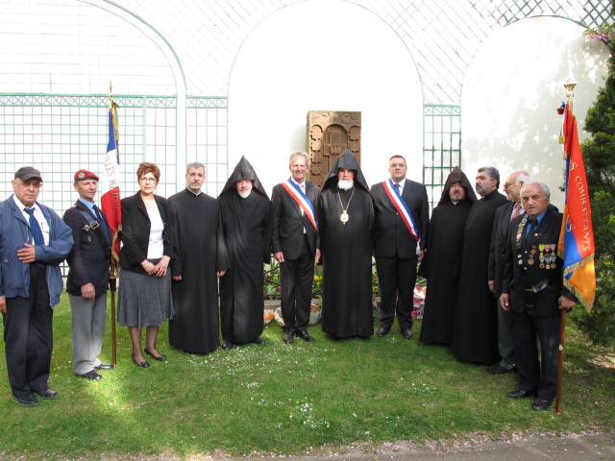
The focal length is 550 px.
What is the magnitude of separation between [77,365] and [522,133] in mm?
8080

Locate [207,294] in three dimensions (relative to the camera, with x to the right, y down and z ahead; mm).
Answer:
(-1073, 683, 5848)

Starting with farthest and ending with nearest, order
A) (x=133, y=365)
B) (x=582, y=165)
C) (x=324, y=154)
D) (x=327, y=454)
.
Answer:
1. (x=324, y=154)
2. (x=133, y=365)
3. (x=582, y=165)
4. (x=327, y=454)

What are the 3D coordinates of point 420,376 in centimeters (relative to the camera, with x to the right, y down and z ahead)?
(108, 140, 524)

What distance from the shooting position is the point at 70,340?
6.46 m

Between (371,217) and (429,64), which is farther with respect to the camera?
(429,64)

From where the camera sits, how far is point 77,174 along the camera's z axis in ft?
16.1

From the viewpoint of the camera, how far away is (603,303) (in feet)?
15.7

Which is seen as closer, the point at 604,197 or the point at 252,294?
the point at 604,197

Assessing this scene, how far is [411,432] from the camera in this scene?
4.03 meters

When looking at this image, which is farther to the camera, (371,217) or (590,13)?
(590,13)

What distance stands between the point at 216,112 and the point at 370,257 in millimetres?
4464

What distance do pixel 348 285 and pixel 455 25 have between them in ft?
18.9

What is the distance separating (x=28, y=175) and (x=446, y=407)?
386 cm

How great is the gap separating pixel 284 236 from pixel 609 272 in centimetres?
323

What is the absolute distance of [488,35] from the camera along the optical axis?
960 cm

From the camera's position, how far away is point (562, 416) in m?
4.34

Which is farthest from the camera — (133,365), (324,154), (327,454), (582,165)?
(324,154)

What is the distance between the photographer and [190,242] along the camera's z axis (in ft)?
18.8

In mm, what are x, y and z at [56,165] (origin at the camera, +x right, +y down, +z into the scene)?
(-4314, -1113, 9391)

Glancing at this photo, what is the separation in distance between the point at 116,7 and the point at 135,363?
6.44 m

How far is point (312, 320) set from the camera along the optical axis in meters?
7.21

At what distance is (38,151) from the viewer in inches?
369
